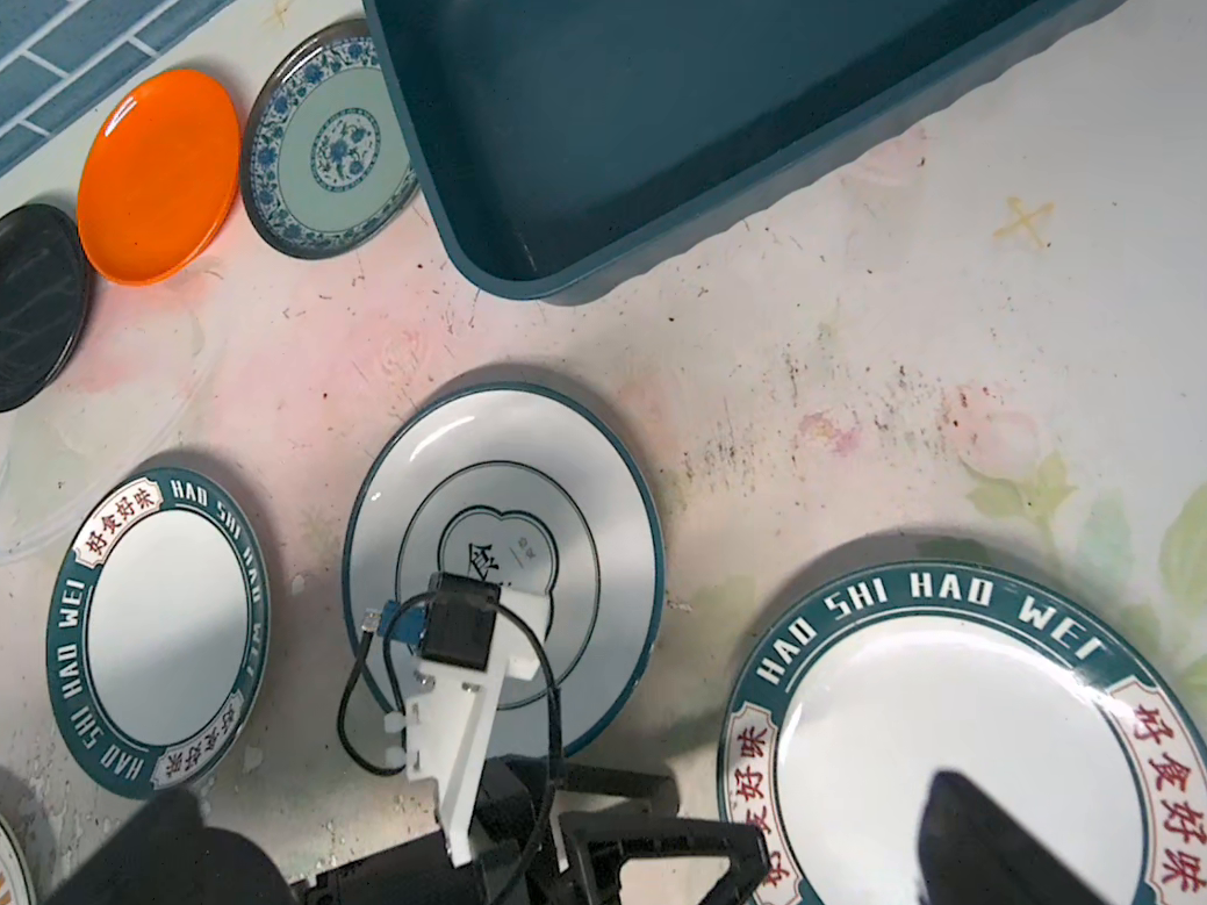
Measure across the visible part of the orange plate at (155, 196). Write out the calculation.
Actual span: about 15.1 cm
Opposite edges: (115, 281), (206, 75)
Span in pixels = sqrt((206 - 115)^2 + (281 - 75)^2) = 225 px
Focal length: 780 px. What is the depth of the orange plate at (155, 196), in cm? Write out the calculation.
Distance from the camera = focal length * actual span / span in pixels = 780 * 15.1 / 225 = 52.3 cm
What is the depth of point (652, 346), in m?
0.409
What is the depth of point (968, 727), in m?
0.326
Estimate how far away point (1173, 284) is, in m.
0.327
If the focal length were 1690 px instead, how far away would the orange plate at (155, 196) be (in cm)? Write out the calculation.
Distance from the camera = focal length * actual span / span in pixels = 1690 * 15.1 / 225 = 113.4 cm
